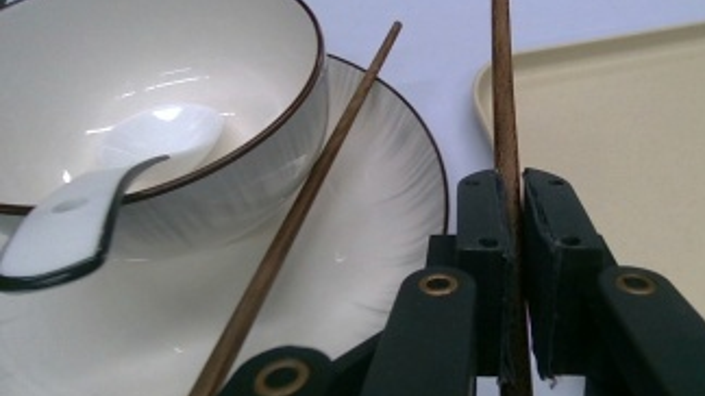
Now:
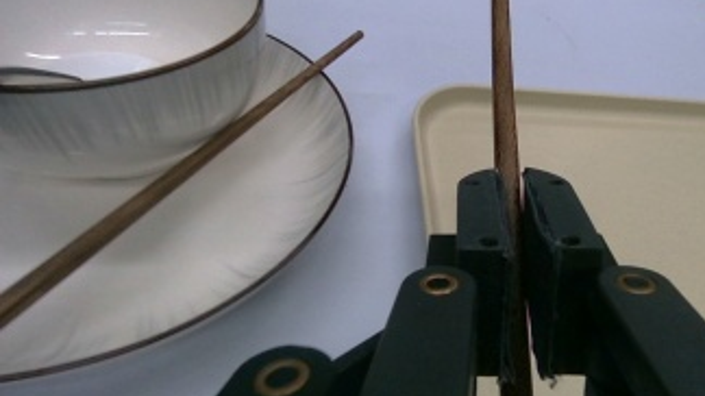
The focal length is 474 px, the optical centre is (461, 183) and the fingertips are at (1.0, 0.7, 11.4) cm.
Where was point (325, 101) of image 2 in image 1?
[389, 107]
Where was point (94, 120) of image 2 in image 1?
[210, 200]
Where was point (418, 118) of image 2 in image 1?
[478, 96]
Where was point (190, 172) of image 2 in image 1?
[298, 225]
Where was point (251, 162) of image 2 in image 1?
[336, 187]
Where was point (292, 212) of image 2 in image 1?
[398, 232]
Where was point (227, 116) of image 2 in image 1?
[314, 153]
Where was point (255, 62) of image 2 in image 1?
[330, 92]
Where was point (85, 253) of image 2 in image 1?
[241, 336]
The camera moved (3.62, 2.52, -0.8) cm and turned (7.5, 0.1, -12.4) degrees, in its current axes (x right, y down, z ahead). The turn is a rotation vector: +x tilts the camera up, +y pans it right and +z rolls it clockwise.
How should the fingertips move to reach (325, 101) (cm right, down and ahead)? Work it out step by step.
In image 1: (389, 107)
Lens distortion: small
Without the rotation = (389, 107) rotated by (-7.5, -0.1, 12.4) degrees = (400, 156)
Disparity in x = 400 - 325 = 75 px
Pixels from centre = 400 - 461 = -61 px
Depth = (focal length × move right - pixels from centre × move ahead) / disparity = (474 × 3.62 - (-61) × (-0.8)) / 75 = (1715.88 - 48.8) / 75 = 1667.08 / 75 = 22.2 cm
Right of the camera = (x - centre x) × depth / focal length = (325 - 461) × 22.2 / 474 = -6.4 cm
Down from the camera = (y - centre y) × depth / focal length = (101 - 183) × 22.2 / 474 = -3.8 cm
From the fingertips = (right, down, depth) - fingertips = (-6.4, -3.8, 22.2) - (1.0, 0.7, 11.4) = (-7.4, -4.5, 10.8) cm
Is that point where the fingertips would close? no
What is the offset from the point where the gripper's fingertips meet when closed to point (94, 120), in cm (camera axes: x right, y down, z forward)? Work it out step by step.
In image 1: (210, 200)
Lens distortion: small
Without the rotation = (210, 200) rotated by (-7.5, -0.1, 12.4) degrees = (203, 207)
Disparity in x = 203 - 94 = 109 px
Pixels from centre = 203 - 461 = -258 px
Depth = (focal length × move right - pixels from centre × move ahead) / disparity = (474 × 3.62 - (-258) × (-0.8)) / 109 = (1715.88 - 206.4) / 109 = 1509.48 / 109 = 13.8 cm
Right of the camera = (x - centre x) × depth / focal length = (94 - 461) × 13.8 / 474 = -10.7 cm
Down from the camera = (y - centre y) × depth / focal length = (120 - 183) × 13.8 / 474 = -1.8 cm
From the fingertips = (right, down, depth) - fingertips = (-10.7, -1.8, 13.8) - (1.0, 0.7, 11.4) = (-11.7, -2.5, 2.4) cm
Is that point where the fingertips would close? no
